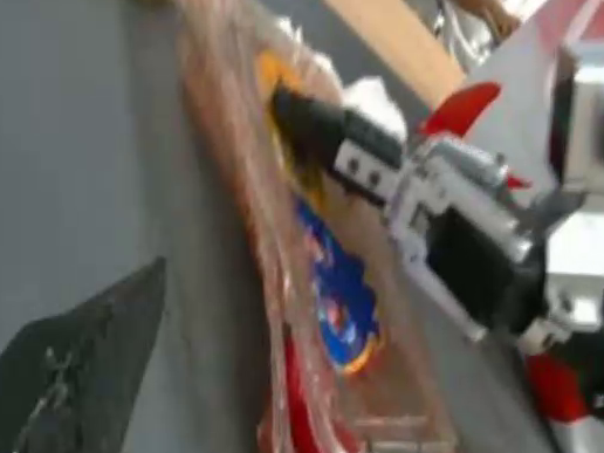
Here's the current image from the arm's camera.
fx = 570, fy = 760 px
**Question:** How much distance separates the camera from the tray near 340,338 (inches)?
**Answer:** 8.4 in.

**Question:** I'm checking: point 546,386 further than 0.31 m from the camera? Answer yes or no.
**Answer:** Yes.

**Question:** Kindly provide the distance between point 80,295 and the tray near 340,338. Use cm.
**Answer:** The distance is about 9.1 cm.

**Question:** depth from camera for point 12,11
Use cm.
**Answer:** Roughly 22.2 cm.

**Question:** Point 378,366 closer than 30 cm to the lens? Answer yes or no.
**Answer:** Yes.

